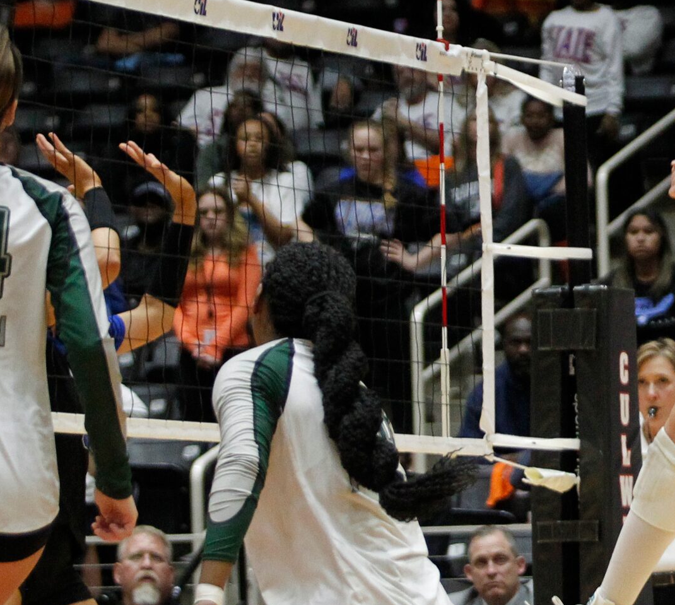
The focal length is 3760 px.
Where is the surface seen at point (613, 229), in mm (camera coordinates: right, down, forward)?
(1472, -390, 20058)

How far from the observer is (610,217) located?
22071 millimetres

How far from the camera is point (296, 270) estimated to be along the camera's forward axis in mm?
8838

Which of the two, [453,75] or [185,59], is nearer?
[453,75]

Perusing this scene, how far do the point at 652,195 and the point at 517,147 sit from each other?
0.91 meters

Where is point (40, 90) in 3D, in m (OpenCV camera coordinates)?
(-1.37, -0.97, 17.29)

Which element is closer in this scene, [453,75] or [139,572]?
[453,75]

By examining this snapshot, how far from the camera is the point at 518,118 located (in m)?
21.3

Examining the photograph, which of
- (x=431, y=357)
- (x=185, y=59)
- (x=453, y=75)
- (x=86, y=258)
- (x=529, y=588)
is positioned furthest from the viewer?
(x=185, y=59)

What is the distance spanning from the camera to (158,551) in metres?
14.1

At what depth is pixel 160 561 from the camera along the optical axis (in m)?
14.1

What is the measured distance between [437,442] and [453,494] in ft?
8.20

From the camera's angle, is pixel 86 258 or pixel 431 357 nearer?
pixel 86 258

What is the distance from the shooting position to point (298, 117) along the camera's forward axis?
2029cm

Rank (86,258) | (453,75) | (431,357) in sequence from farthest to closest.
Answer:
(431,357) → (453,75) → (86,258)

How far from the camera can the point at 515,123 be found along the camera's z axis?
21230 millimetres

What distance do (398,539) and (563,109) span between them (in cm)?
289

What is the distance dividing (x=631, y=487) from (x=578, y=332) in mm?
473

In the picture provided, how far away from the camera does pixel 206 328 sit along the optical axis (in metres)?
15.3

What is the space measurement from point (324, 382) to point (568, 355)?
259 cm

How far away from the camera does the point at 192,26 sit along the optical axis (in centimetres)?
2487

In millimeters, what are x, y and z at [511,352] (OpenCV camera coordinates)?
(807, 234, 17416)

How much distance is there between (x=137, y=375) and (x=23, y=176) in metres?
9.39
